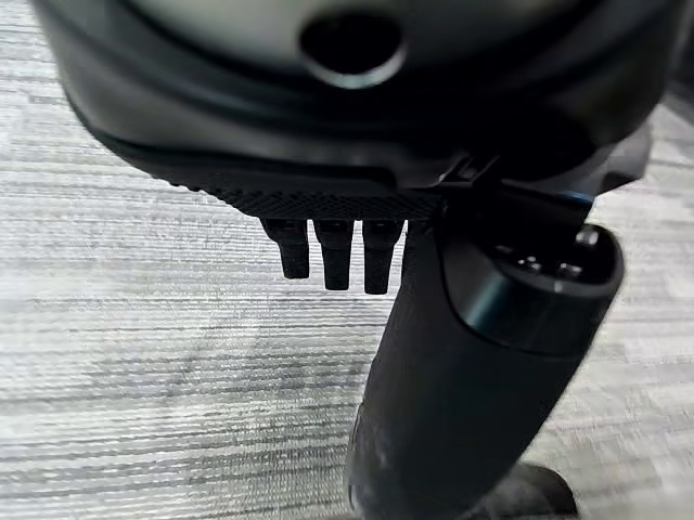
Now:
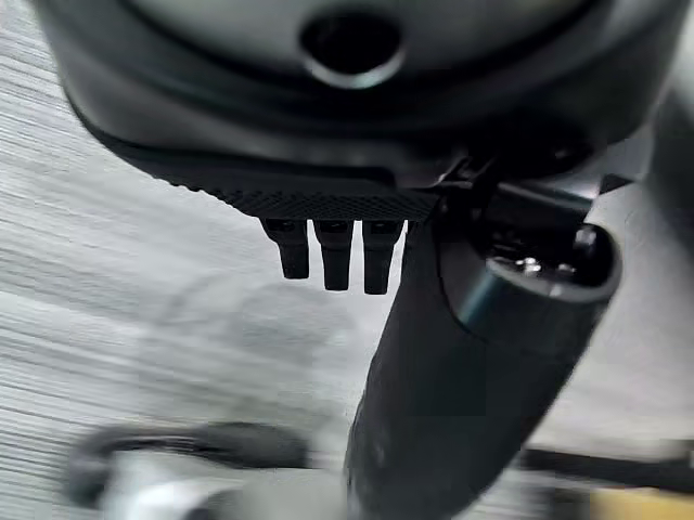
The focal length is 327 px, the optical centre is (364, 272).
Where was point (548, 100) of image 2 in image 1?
on the gripper
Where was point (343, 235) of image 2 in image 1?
on the gripper
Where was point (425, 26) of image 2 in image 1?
on the gripper
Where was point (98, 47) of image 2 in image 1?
on the gripper
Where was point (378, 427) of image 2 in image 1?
on the gripper
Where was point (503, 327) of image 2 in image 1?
on the gripper
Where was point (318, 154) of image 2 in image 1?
on the gripper
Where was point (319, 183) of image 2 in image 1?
on the gripper
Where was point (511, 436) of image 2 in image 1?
on the gripper
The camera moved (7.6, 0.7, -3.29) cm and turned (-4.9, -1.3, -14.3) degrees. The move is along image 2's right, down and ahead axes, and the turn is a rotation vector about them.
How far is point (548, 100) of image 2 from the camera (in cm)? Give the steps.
Match in image 1: it moves with the camera, so can't triangulate
Depth by eye: about 4.5 cm
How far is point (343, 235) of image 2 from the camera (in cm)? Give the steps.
Match in image 1: it moves with the camera, so can't triangulate
Depth by eye: about 13.5 cm
